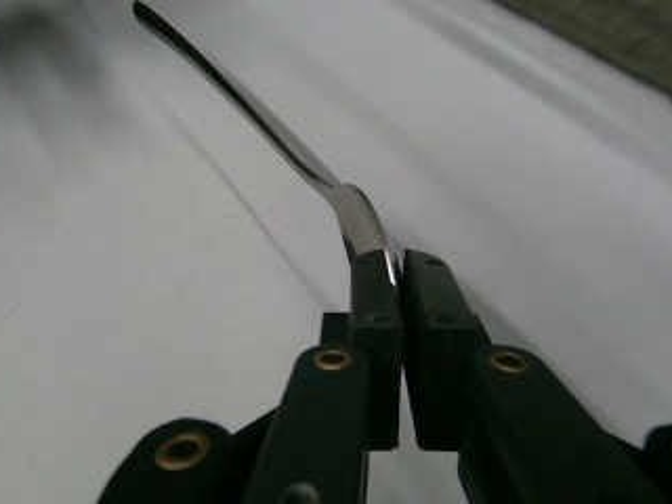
[request] Judging from the image, how far is the surface at (383, 250) from the surface at (643, 38) (centimeters)? Round it.
[reply] 13 centimeters
[request] Is the distance from the camera to the surface at (181, 292) smaller than the distance from the camera to the surface at (383, 250)? Yes or no?
[reply] no
[request] camera to the surface at (643, 38) distance pls
(in centimeters) Round it.
[reply] 15 centimeters
